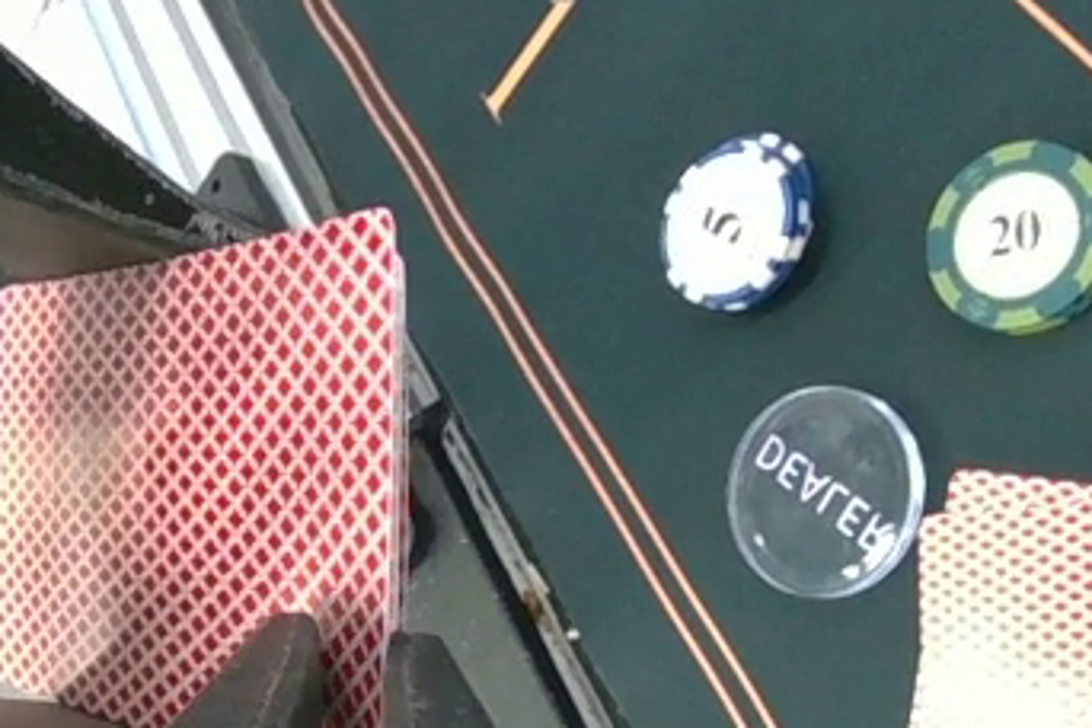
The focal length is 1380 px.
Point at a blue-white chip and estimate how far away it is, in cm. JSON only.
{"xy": [732, 212], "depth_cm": 33.9}
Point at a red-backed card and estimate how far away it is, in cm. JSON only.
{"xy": [196, 483], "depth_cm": 17.2}
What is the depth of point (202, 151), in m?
0.565
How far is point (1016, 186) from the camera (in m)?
0.290
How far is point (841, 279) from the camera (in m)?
0.330
